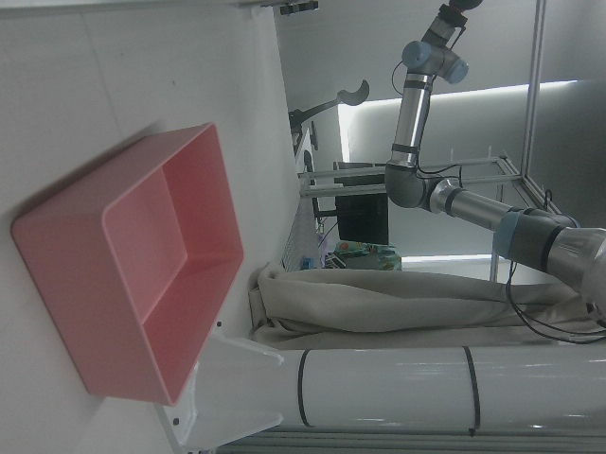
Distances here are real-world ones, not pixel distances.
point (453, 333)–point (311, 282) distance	14.6 inches.
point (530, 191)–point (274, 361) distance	51.6 inches.
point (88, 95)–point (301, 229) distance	55.2 inches.
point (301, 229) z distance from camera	74.6 inches.
